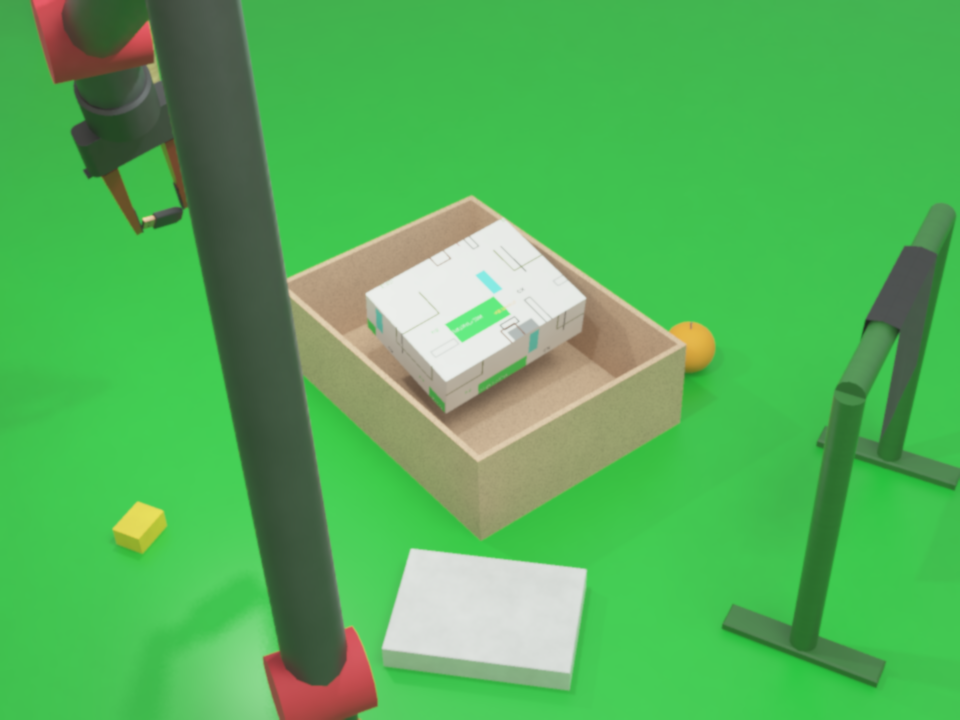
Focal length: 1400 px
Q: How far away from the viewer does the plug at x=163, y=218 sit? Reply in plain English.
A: The depth is 1.39 m.
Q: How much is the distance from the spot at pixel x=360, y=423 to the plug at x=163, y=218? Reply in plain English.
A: It comes to 0.39 m.
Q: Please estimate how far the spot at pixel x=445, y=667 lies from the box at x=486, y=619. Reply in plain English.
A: About 0.06 m, straight-line.
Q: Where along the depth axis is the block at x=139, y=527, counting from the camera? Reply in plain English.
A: Approximately 1.53 m.
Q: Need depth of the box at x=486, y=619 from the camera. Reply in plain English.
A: The camera is 1.41 m from the box at x=486, y=619.
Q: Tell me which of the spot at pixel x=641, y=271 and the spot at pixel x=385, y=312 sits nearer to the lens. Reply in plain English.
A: The spot at pixel x=385, y=312 is closest.
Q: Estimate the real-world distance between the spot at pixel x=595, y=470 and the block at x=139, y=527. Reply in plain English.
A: That's roughly 0.51 m.
